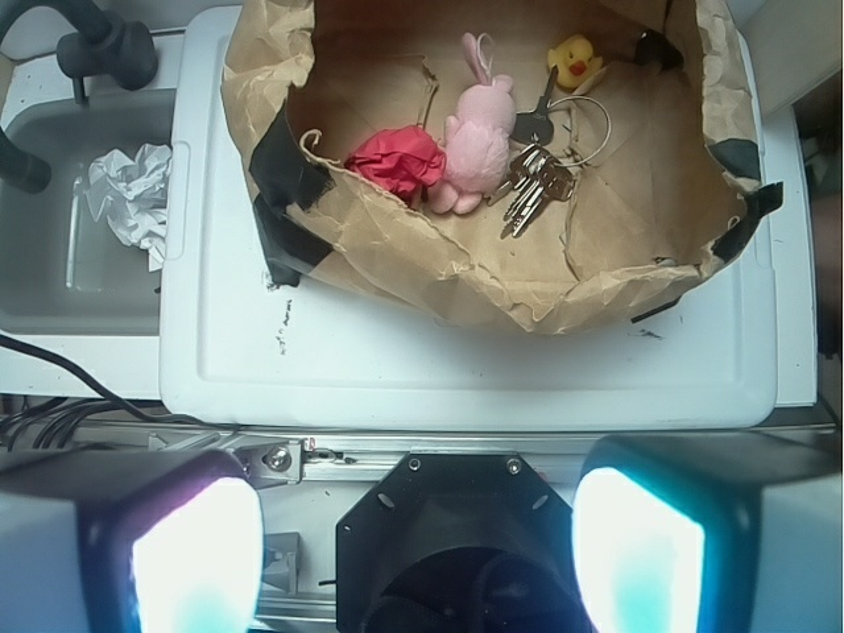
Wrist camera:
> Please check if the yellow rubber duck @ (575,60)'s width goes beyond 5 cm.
no
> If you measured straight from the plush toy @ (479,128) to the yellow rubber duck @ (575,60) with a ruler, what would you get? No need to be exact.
9 cm
